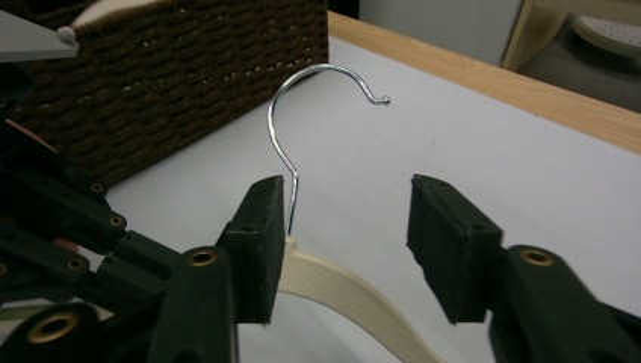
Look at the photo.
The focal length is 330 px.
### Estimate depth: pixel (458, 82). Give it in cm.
38.6 cm.

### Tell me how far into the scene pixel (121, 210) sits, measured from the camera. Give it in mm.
268 mm.

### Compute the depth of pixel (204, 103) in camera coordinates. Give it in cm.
30.2 cm.

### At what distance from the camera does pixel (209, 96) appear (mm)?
301 mm.

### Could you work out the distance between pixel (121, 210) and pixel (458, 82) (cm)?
37.5 cm.

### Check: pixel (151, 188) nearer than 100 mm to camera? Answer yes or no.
No.

